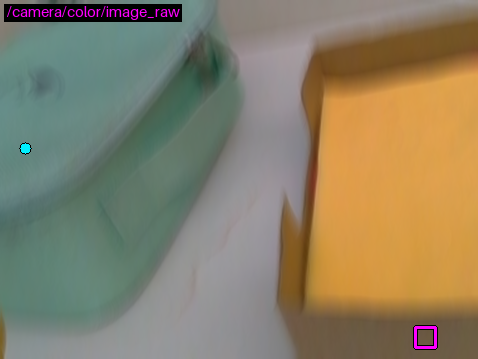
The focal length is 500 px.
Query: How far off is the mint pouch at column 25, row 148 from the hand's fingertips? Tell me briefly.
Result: The mint pouch at column 25, row 148 is located 20.7 cm from the end effector's fingertips.
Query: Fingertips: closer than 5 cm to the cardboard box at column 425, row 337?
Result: Nope.
